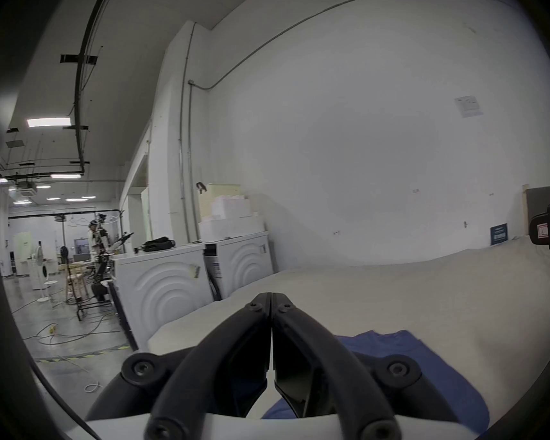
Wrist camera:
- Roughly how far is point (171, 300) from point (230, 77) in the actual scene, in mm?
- 2756 mm
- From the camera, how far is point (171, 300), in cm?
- 83.8 cm
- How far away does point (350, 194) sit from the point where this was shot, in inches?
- 50.0 in
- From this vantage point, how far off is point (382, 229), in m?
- 1.141 m
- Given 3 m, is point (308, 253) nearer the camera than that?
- yes
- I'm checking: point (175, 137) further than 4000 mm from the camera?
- no
